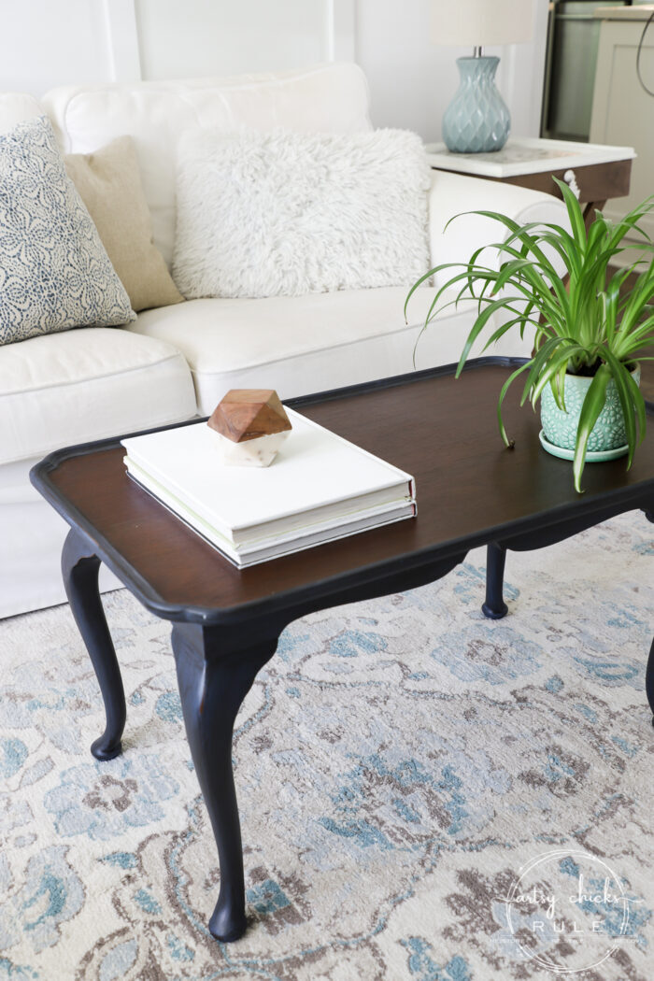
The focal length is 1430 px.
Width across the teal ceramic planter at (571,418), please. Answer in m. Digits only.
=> 0.12
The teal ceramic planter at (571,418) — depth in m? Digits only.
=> 2.02
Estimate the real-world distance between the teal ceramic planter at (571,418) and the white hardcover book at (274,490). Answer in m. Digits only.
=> 0.45
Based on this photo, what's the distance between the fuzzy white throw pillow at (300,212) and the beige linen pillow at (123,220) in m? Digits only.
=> 0.36
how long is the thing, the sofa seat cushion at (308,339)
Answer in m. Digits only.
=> 0.75
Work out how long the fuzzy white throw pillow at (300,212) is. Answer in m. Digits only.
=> 0.50
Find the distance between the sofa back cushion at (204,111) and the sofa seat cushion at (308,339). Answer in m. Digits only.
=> 0.70
